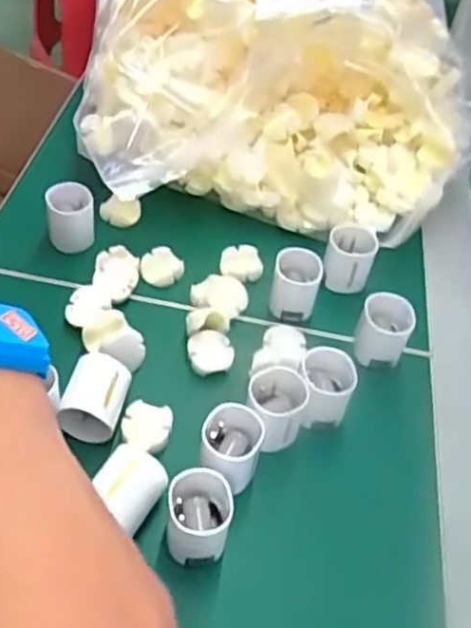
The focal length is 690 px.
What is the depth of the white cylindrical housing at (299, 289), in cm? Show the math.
Edge pixels: (301, 247), (289, 321)
Actual size ≈ 4.6 cm
Apparent size = √((301 - 289)² + (321 - 247)²) = 75 px
Depth = focal length × actual size / apparent size = 690 × 4.6 / 75 = 42.3 cm
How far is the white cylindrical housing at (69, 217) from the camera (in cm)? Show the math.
Edge pixels: (69, 181), (69, 254)
Actual size ≈ 4.7 cm
Apparent size = 254 - 181 = 73 px
Depth = focal length × actual size / apparent size = 690 × 4.7 / 73 = 44.4 cm
